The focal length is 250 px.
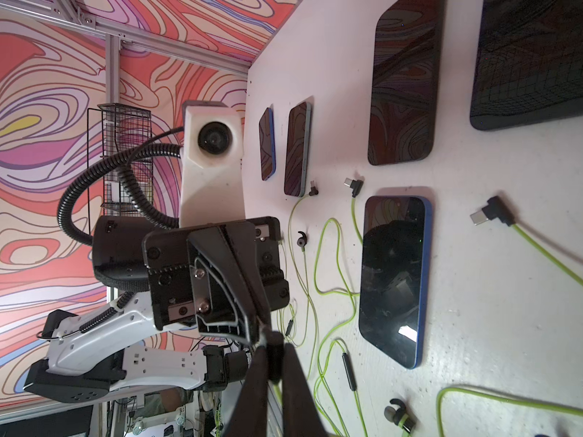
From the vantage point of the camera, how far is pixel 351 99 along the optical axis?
32.7 cm

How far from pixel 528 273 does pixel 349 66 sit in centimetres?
28.8

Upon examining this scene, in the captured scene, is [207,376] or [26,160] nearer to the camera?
[207,376]

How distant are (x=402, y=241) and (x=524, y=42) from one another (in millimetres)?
155

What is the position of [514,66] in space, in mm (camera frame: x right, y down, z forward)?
(148, -95, 173)

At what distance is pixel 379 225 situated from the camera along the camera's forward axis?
0.271 meters

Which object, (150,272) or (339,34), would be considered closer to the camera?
(150,272)

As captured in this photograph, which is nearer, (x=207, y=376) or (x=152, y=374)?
(x=152, y=374)

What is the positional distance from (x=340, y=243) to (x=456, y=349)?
162mm

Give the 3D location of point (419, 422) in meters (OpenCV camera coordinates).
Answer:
(0.115, 0.172, 0.230)

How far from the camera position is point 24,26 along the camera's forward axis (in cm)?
55.9

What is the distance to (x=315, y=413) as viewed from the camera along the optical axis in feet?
0.210

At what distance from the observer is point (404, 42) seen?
248mm

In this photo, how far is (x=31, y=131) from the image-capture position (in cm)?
58.9

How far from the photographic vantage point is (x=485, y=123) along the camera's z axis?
0.187 m

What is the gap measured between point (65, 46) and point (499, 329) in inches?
38.41

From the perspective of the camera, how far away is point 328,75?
1.228ft
